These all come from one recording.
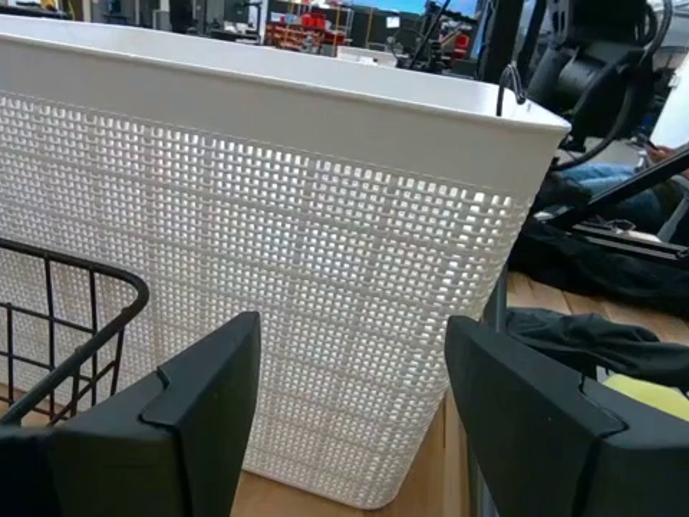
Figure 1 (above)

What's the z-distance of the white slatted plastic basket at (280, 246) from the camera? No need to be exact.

186 mm

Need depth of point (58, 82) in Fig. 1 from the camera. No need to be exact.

173 mm

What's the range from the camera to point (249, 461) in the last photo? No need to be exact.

260 mm

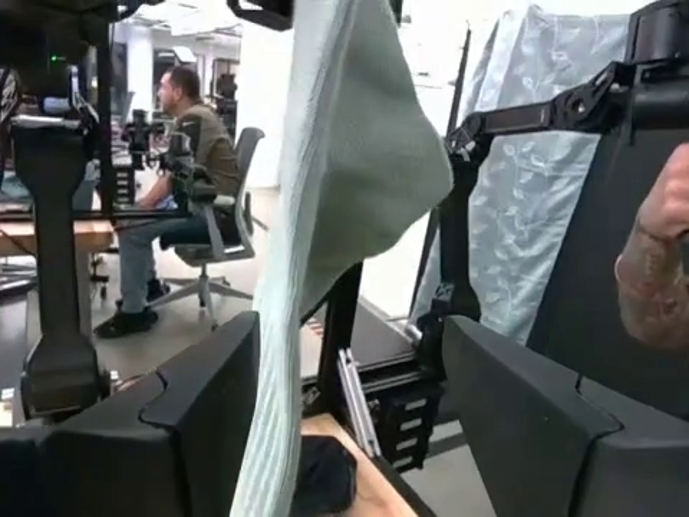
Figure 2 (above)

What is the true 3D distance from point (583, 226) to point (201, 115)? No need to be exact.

1947 mm

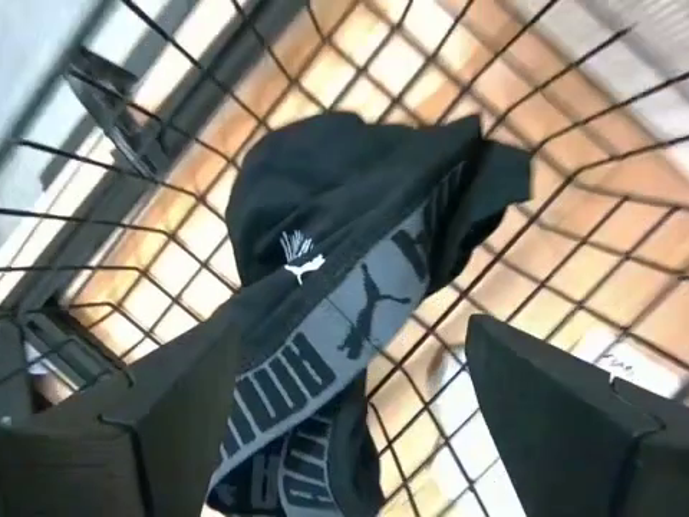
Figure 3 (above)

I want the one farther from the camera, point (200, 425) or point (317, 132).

point (317, 132)

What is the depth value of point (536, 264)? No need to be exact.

273 mm

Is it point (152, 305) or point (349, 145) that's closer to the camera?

point (349, 145)

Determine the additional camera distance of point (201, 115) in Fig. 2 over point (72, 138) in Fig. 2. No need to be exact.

1960 mm

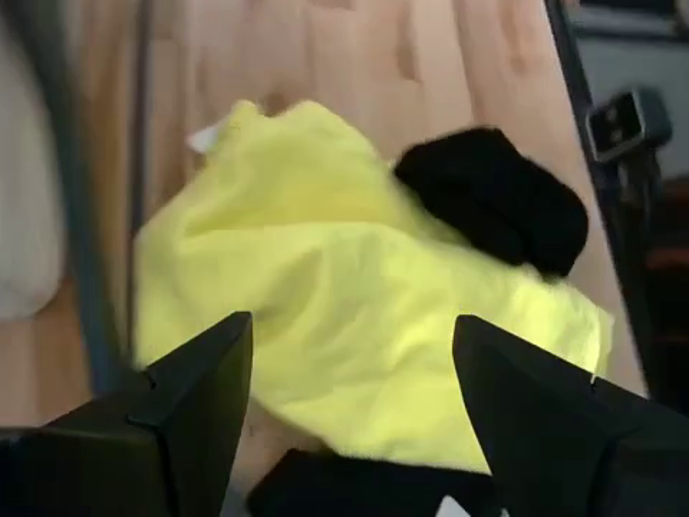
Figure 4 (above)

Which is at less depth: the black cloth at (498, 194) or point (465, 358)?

point (465, 358)

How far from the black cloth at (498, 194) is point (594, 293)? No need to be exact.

134 mm

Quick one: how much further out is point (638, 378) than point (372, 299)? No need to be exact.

113 mm

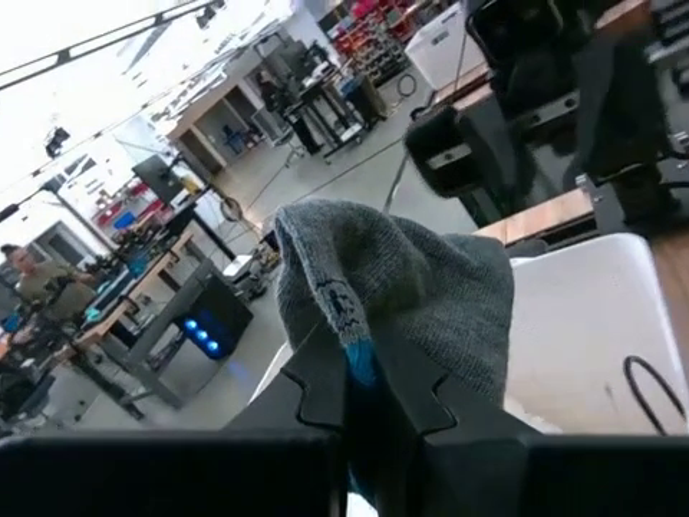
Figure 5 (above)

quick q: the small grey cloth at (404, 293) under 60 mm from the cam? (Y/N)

N

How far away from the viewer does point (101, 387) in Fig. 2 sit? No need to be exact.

537 mm

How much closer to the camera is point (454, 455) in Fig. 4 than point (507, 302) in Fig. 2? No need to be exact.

2109 mm

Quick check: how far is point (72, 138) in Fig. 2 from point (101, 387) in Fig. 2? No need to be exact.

290 mm

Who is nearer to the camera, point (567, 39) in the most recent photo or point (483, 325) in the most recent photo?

point (483, 325) in the most recent photo

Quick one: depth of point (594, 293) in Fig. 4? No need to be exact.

355 mm

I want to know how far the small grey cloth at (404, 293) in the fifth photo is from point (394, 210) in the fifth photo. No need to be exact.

3471 mm

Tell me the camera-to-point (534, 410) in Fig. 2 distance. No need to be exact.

73 mm

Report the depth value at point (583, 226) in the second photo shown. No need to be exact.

2117 mm

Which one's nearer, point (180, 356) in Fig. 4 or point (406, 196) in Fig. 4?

point (180, 356) in Fig. 4

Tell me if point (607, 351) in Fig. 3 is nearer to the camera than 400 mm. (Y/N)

Y

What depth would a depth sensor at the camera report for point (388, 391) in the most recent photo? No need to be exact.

74 mm

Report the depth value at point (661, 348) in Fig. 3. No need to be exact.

274 mm

